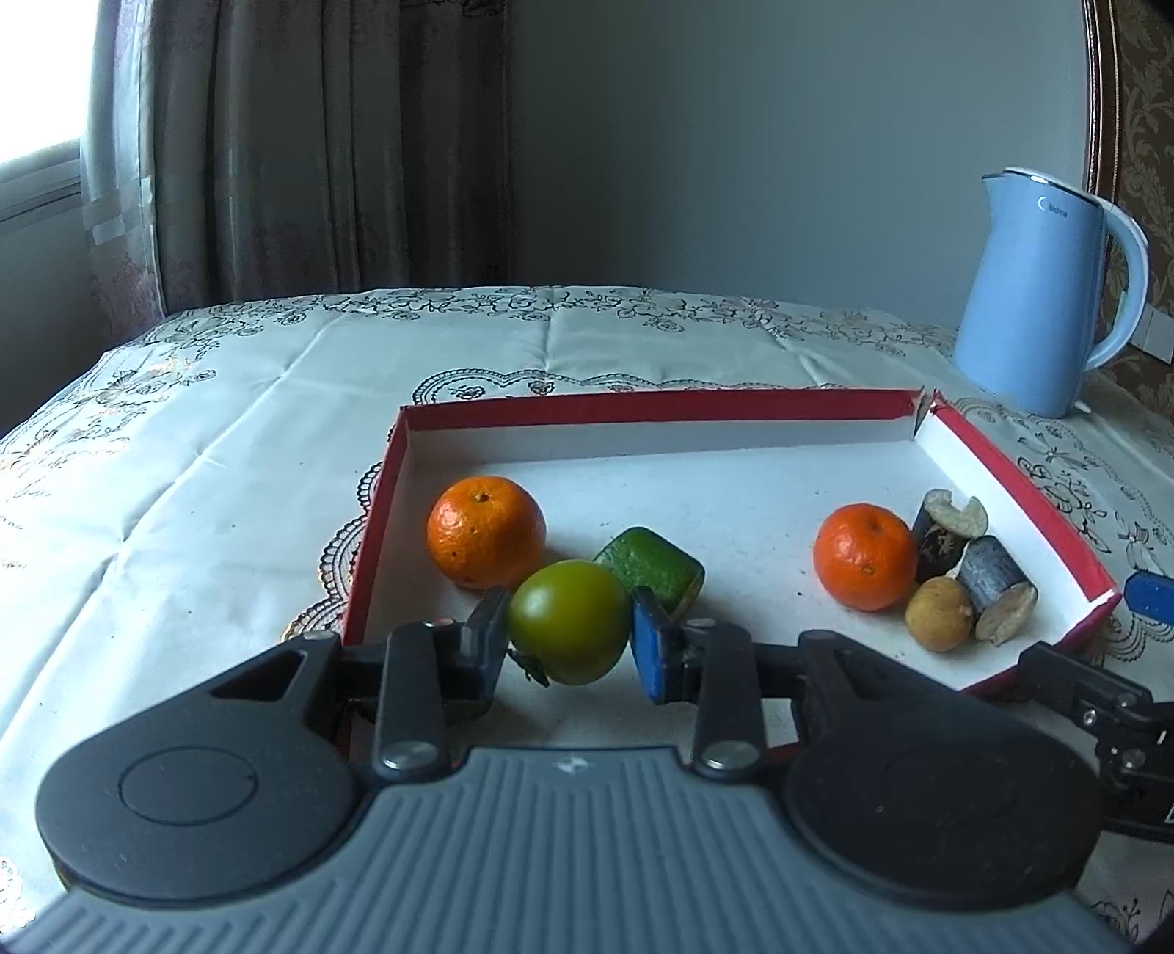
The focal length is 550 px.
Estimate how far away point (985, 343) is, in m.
0.407
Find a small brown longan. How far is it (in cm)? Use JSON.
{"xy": [939, 614], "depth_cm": 16.4}
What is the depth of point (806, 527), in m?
0.237
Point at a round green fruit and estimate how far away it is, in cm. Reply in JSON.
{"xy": [572, 610], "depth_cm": 12.6}
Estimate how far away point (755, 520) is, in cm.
23.9
